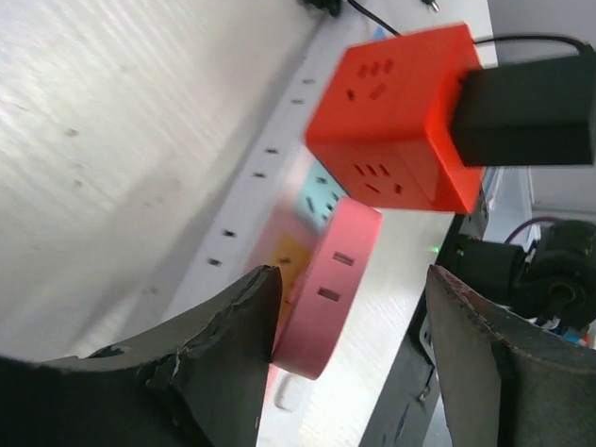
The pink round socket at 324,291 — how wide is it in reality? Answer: Approximately 0.8 inches.
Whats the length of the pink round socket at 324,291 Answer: It's about 2.4 inches long.
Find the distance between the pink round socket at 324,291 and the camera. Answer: Around 5.4 inches.
